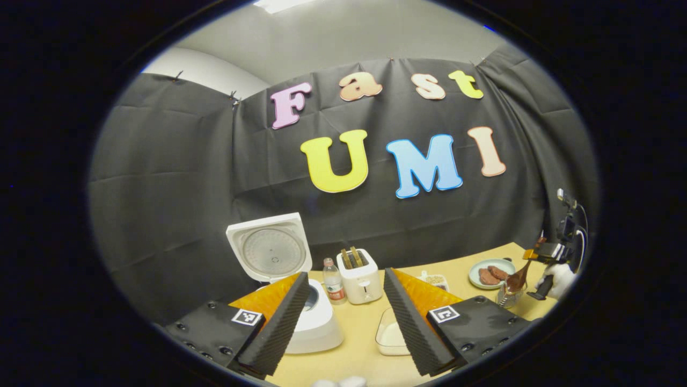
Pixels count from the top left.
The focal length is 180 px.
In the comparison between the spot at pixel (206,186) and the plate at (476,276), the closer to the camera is the plate at (476,276).
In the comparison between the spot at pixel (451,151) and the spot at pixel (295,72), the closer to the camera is the spot at pixel (451,151).
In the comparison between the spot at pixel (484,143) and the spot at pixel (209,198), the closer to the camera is the spot at pixel (484,143).
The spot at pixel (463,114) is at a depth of 27.0 inches.
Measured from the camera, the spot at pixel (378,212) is 33.0 inches away.
